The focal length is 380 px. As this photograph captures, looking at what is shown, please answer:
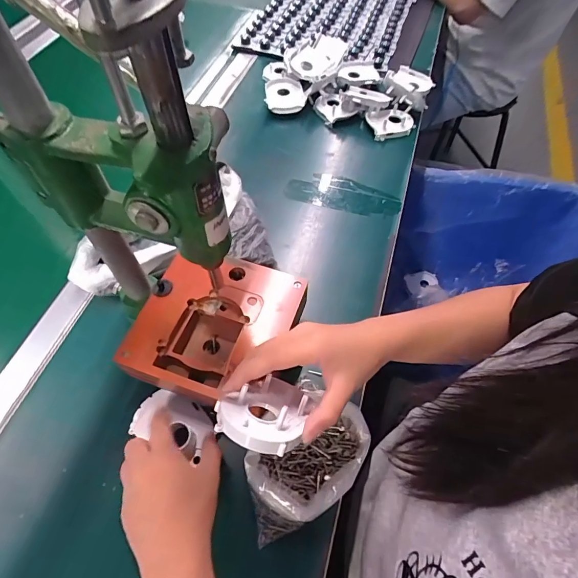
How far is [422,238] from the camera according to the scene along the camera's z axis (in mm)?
885

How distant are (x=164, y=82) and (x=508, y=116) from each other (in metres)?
1.256

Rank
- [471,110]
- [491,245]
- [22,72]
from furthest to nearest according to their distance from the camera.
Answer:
[471,110] → [491,245] → [22,72]

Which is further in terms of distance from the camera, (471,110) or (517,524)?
(471,110)

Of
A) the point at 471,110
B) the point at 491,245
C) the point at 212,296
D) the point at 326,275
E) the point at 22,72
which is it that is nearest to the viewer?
the point at 22,72

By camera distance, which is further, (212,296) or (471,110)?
(471,110)

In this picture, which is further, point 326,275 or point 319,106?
point 319,106

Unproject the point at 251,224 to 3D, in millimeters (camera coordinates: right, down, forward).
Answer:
(-50, -85, 505)

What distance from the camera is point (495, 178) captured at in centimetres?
77.7

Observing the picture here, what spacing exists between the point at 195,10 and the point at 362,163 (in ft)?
2.274

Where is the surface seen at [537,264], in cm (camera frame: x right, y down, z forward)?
(57.5, -5.7, 88.2)

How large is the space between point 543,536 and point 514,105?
121.6cm

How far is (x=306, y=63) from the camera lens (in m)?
0.678

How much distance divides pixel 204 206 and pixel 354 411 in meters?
0.244

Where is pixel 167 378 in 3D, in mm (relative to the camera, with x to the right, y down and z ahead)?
(-114, 83, 356)

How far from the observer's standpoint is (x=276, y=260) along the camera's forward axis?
502 mm

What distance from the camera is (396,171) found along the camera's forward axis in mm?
643

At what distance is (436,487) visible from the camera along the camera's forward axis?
296mm

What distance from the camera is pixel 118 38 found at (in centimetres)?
15.4

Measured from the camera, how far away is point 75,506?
0.362 metres

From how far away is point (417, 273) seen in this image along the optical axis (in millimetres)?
968

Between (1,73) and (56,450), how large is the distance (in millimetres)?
335

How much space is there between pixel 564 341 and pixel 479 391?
6.9 cm
